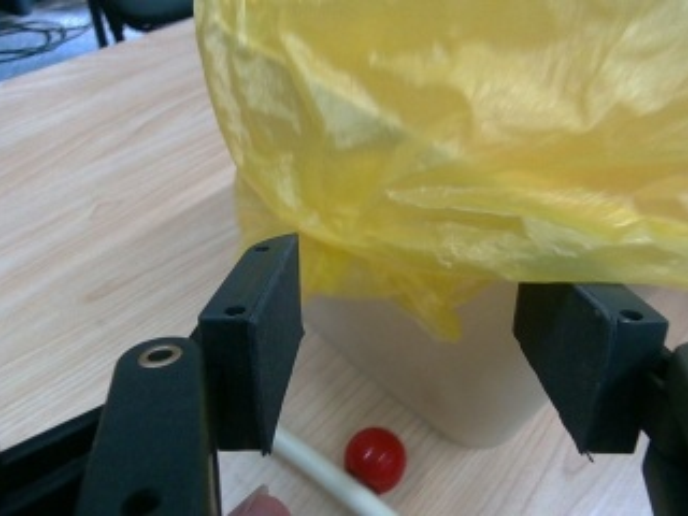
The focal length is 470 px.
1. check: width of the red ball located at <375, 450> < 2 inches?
yes
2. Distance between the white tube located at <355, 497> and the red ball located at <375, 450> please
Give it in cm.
about 2 centimetres
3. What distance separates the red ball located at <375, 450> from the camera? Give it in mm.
about 180 millimetres
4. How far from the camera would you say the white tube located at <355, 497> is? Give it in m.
about 0.17 metres
